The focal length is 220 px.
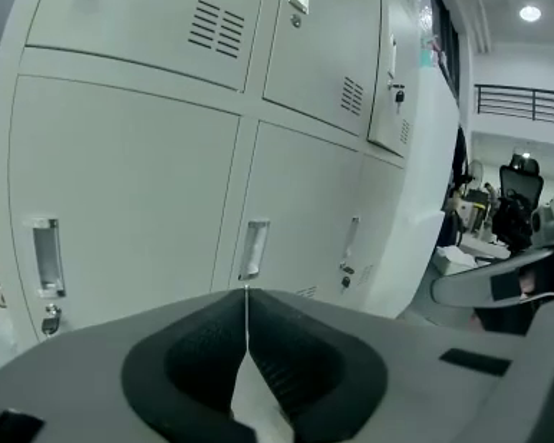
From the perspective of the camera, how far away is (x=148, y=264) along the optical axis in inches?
11.02

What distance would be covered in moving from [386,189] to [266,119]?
508mm

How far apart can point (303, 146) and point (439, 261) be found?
2.077 m

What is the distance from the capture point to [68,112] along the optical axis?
0.500ft

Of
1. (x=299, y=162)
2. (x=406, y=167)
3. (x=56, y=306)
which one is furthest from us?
(x=406, y=167)

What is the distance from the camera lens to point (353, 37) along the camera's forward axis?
373 millimetres

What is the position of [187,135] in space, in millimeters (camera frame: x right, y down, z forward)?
(-116, -112, 252)

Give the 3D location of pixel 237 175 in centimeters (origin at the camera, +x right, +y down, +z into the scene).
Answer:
(-6.0, -7.0, 32.1)

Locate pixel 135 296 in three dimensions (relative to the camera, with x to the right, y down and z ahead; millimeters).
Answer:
(-207, 120, 282)

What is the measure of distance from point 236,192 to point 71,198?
0.229 metres

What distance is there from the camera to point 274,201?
386 mm

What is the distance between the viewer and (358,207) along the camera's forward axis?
575 millimetres

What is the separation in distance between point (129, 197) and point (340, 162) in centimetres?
41.8

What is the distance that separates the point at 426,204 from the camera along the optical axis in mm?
845

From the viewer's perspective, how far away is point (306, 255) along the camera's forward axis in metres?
0.499

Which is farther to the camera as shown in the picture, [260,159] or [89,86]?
[260,159]

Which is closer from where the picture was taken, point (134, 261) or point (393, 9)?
point (134, 261)

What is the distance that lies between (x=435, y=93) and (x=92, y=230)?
1.041m

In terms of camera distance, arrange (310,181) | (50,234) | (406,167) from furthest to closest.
(406,167)
(310,181)
(50,234)

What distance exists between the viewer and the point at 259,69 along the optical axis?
27.6 centimetres

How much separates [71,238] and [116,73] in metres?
0.212

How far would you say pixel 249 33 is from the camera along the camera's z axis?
0.799ft

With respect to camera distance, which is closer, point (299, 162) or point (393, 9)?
point (299, 162)
